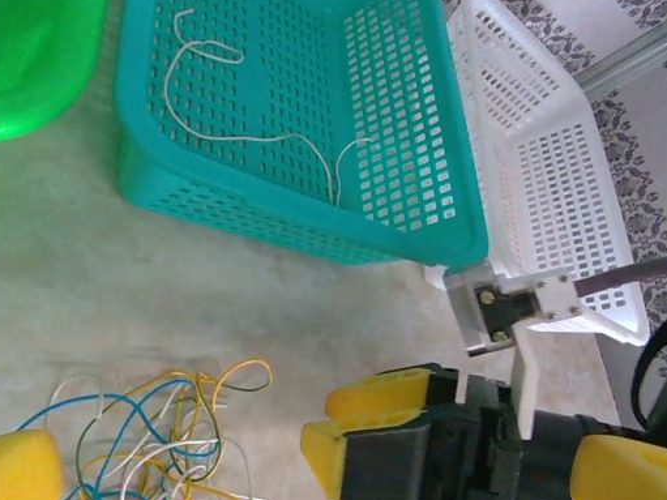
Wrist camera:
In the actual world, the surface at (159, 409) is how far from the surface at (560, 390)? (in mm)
I get 469 millimeters.

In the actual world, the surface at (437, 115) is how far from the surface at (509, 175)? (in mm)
I get 293 millimeters.

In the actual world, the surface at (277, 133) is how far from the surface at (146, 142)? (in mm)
I get 213 millimeters.

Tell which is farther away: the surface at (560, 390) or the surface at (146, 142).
The farther one is the surface at (560, 390).

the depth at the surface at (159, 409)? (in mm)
276 millimeters or so.

